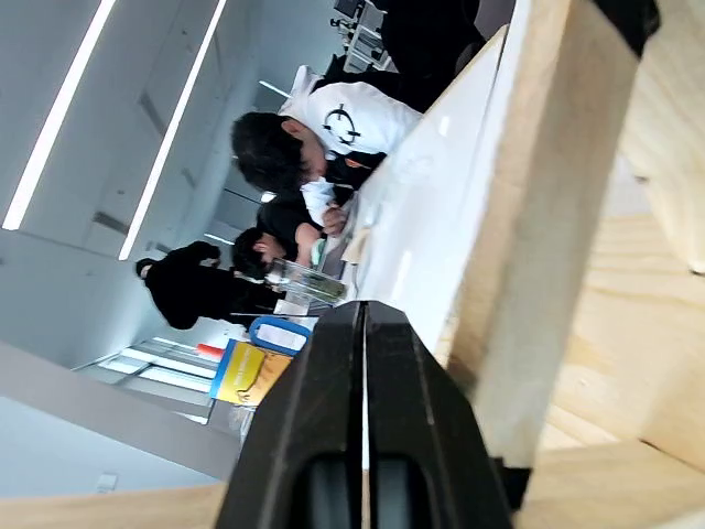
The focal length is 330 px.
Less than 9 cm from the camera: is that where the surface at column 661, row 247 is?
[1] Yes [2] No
2
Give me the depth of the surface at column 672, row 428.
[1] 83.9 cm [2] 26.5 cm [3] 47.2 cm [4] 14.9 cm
4
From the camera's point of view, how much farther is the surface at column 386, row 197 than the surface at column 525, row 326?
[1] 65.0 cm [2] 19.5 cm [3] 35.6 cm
1
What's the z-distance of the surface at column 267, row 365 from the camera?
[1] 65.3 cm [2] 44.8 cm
2
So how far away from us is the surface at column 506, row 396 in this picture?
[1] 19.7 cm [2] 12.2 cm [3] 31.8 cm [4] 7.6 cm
4
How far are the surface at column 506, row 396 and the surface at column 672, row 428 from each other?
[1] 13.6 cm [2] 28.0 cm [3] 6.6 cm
1
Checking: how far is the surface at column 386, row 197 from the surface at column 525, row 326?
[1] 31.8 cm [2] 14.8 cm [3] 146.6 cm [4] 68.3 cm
4
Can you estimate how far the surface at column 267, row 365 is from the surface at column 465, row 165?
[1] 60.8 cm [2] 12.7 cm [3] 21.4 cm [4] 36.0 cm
4
